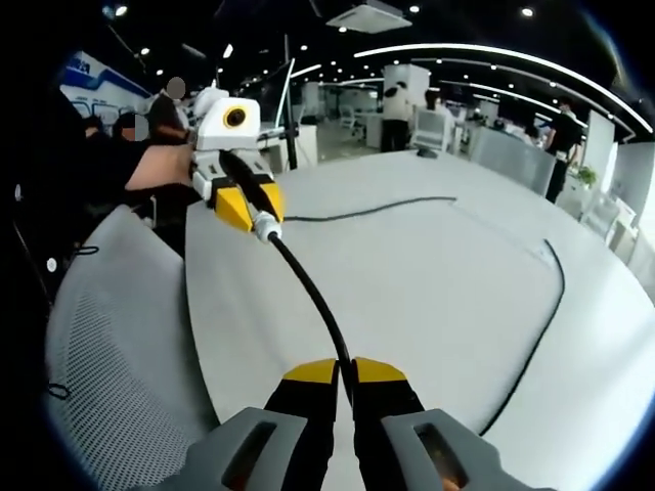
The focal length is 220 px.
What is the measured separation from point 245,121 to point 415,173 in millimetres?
586

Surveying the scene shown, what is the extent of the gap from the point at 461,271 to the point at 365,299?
16.0 cm

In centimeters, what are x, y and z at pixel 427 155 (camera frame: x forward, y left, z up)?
(82.7, -40.1, 43.4)

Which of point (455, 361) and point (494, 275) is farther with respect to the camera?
point (494, 275)

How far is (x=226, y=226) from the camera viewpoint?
0.416m

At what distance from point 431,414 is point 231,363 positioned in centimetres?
21.5

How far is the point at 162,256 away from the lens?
0.288m

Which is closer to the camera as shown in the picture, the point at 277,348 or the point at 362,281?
the point at 277,348

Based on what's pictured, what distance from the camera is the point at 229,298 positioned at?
26.9 centimetres

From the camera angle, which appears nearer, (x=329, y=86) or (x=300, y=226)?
(x=300, y=226)

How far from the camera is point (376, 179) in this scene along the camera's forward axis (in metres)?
0.588

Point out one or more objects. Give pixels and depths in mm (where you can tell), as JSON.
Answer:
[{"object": "cable", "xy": [307, 286]}, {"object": "gland", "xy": [268, 231], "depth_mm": 155}]

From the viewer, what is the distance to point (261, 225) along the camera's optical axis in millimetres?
156

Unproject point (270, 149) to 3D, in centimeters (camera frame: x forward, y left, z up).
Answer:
(195.3, 66.6, 106.3)

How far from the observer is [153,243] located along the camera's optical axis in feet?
0.899

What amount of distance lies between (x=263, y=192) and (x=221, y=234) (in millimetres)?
269

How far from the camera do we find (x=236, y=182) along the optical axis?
0.659ft

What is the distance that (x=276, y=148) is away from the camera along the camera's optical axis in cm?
182.4
